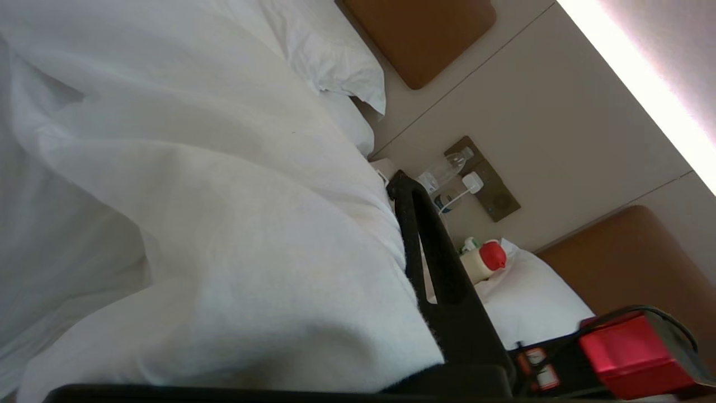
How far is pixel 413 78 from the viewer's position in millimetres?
1123

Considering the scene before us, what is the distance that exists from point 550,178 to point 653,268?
0.32m

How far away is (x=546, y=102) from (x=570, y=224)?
0.34 metres

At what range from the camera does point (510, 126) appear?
1026 mm

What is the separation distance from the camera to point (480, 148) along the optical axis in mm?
1081

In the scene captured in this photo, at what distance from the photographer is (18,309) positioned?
404 millimetres

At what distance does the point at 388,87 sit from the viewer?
119.1 cm

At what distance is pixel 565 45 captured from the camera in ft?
3.02

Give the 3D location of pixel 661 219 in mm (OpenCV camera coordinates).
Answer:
(743, 36, 894)

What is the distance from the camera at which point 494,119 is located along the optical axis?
3.428ft

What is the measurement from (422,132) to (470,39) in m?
0.29

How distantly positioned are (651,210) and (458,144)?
513 mm

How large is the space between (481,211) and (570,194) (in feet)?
0.80

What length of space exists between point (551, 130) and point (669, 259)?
1.381 ft

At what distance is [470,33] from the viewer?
1009 mm

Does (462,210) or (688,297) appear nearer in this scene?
(688,297)

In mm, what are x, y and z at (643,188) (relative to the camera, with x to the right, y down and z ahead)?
(705, -39, 902)

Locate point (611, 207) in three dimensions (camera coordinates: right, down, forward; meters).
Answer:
(0.655, 0.009, 0.945)

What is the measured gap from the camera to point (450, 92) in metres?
1.09

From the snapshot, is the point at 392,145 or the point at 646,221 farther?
the point at 392,145
